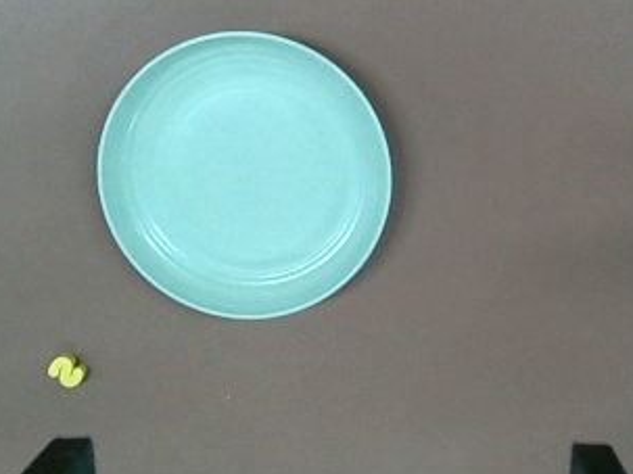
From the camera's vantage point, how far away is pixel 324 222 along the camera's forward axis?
1.885 feet

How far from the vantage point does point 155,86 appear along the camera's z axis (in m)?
0.55

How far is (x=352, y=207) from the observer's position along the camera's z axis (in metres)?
0.56

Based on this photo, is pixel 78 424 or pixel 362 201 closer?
pixel 362 201

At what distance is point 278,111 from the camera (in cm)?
55.5

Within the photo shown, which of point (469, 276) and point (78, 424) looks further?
point (78, 424)

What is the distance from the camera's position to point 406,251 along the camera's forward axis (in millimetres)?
580

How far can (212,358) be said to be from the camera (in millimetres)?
620

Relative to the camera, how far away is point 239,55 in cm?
54.0

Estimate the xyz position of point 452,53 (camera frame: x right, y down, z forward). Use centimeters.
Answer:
(9.2, -12.5, 53.6)

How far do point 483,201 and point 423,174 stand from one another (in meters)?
0.05

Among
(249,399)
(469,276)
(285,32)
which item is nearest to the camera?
(285,32)

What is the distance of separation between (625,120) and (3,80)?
43.3 cm

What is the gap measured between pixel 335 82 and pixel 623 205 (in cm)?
22.1

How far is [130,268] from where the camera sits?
60.6 cm

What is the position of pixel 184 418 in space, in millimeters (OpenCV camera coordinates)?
(-98, 136, 637)

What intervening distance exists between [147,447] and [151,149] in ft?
0.77

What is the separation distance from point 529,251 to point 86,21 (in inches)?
13.65

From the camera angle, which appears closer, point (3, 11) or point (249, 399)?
point (3, 11)

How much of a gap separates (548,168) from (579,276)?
8.4 cm

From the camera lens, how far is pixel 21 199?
0.60 metres

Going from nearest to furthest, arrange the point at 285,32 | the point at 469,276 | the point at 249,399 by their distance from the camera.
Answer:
the point at 285,32
the point at 469,276
the point at 249,399

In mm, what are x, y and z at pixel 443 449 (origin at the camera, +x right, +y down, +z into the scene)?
(98, 161, 622)
